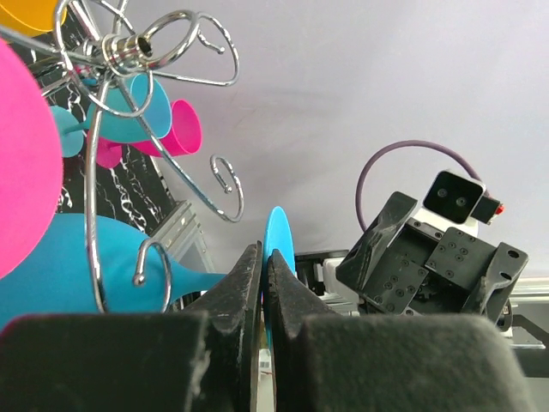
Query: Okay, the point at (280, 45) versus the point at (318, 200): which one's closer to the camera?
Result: The point at (280, 45)
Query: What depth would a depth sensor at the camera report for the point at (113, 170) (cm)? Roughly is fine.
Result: 58 cm
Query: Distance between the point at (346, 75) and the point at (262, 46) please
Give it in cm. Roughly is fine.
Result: 15 cm
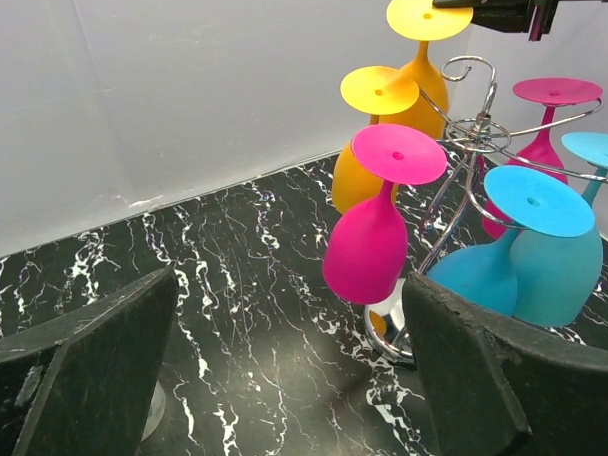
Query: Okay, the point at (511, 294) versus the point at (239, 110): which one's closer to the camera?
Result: The point at (511, 294)
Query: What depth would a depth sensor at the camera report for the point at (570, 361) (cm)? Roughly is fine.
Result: 6 cm
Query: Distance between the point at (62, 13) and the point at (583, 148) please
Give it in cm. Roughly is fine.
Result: 65 cm
